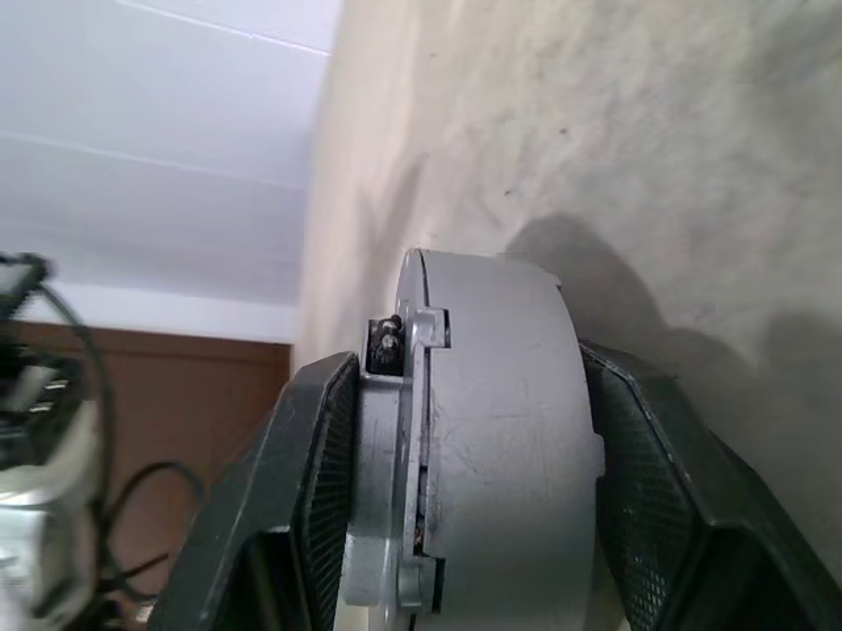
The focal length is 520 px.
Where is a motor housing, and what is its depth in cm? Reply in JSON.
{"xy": [494, 433], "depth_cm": 7.5}
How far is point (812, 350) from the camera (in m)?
0.07
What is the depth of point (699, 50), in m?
0.09
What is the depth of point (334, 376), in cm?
8.3
